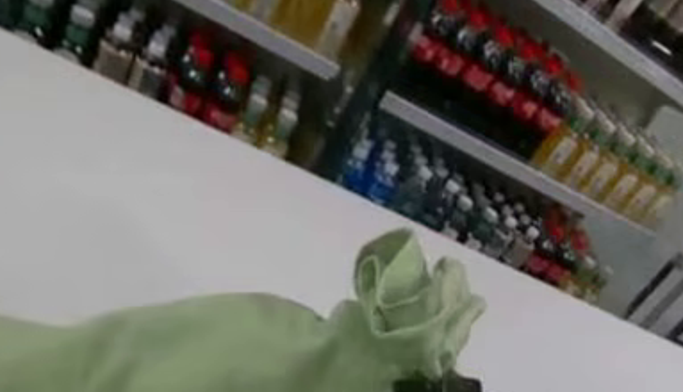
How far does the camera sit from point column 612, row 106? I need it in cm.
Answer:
168 centimetres
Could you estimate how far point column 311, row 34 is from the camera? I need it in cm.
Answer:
126 centimetres
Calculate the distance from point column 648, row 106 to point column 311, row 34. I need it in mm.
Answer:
1118 millimetres
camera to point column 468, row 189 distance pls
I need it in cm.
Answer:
157 centimetres
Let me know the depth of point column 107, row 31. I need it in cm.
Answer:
126 centimetres
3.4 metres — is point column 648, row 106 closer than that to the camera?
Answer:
yep
